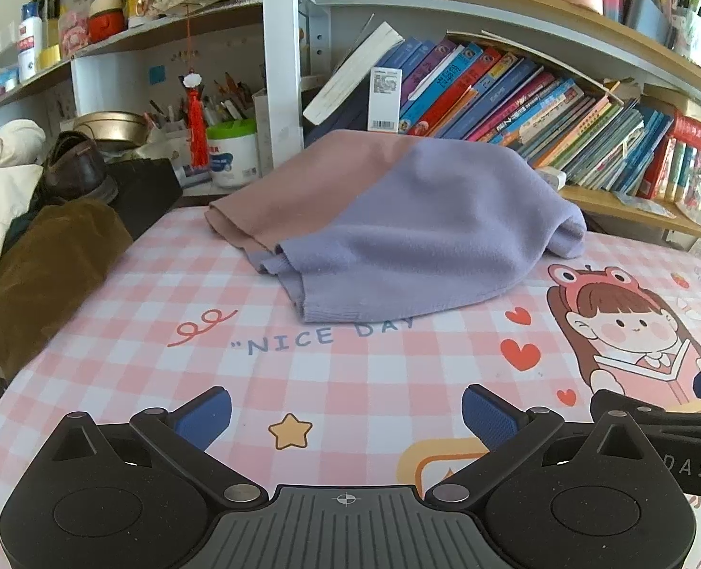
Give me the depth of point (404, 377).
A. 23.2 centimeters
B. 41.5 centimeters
A.

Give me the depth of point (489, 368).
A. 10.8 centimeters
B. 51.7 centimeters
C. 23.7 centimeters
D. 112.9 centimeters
C.

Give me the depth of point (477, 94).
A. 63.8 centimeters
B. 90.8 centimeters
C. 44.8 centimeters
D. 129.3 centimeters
C.

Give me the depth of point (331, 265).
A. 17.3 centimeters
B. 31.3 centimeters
B.

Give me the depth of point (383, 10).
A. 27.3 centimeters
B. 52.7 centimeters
B.

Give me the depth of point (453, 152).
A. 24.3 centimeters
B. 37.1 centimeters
B.

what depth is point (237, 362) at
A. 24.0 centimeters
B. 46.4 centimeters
A.

